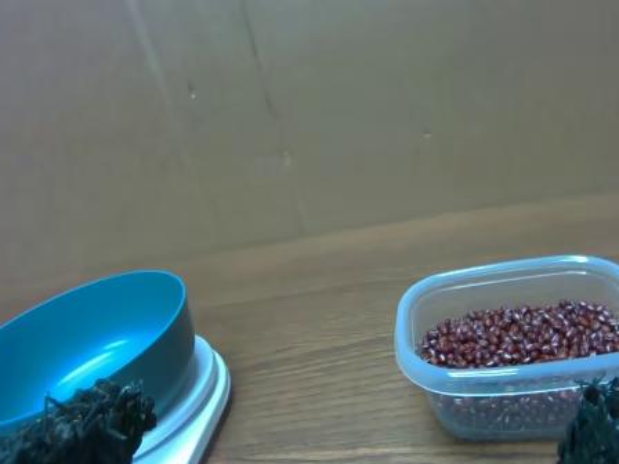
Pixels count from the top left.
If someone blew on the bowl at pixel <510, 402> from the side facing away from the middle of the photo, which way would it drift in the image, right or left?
left
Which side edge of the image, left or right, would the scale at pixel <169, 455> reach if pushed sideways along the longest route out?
right
